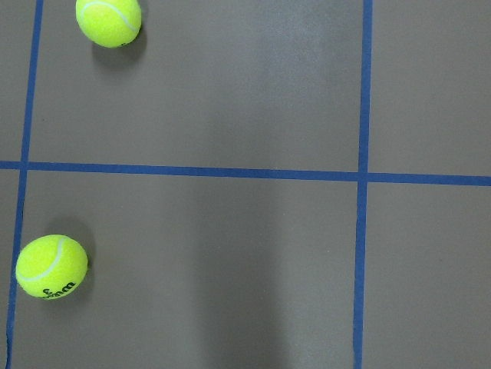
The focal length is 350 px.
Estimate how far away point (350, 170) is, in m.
0.39
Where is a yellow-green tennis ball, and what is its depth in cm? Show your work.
Position in the image: (51, 263)
Opposite edges: (44, 298), (58, 235)
Size in pixels = sqrt((58 - 44)^2 + (298 - 235)^2) = 65 px
Actual size ≈ 6.6 cm
Depth = focal length * actual size / size in pixels = 350 * 6.6 / 65 = 35.5 cm
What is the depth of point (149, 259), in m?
0.41
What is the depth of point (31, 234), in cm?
43.0
